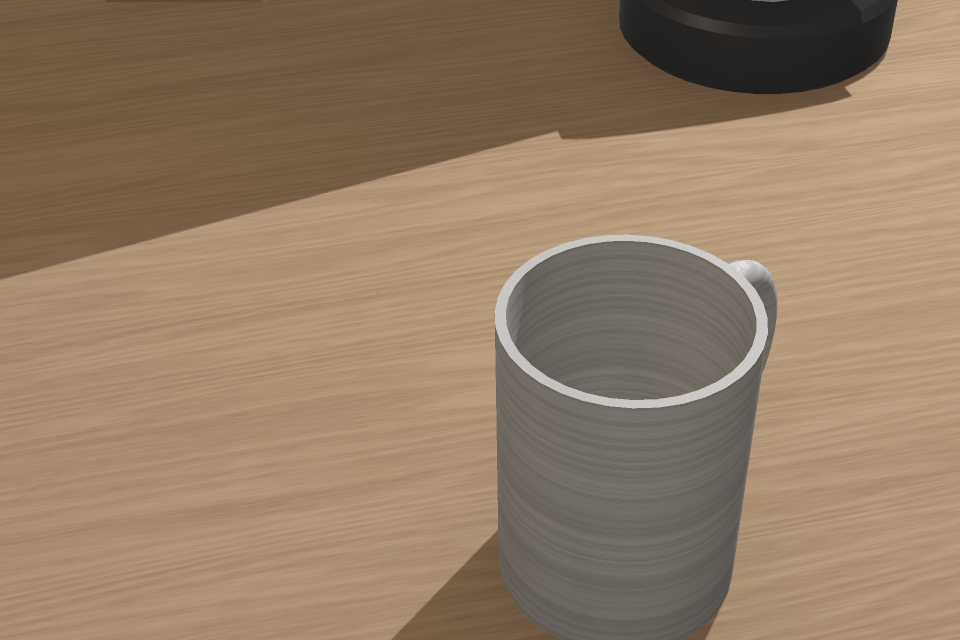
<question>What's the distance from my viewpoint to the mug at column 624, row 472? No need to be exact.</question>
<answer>It's 0.36 metres away.</answer>
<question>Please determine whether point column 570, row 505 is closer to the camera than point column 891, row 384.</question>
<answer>yes</answer>
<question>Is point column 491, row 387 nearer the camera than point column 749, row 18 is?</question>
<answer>yes</answer>
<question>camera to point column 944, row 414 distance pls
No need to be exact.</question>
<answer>0.48 metres from the camera.</answer>
